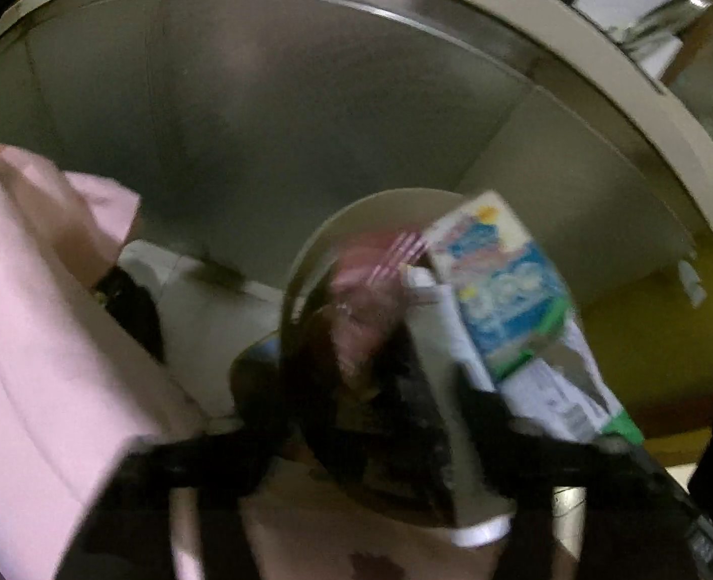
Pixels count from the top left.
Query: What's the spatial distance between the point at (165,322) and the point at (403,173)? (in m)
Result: 0.593 m.
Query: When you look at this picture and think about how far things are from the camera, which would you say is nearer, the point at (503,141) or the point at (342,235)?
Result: The point at (342,235).
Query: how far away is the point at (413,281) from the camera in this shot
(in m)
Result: 0.160 m.
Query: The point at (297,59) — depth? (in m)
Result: 0.227 m.
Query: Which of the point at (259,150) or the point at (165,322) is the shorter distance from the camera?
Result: The point at (259,150).
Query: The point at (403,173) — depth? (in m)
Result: 0.326 m.
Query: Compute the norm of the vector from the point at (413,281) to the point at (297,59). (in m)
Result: 0.237 m.
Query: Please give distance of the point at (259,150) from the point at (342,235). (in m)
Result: 0.242 m.
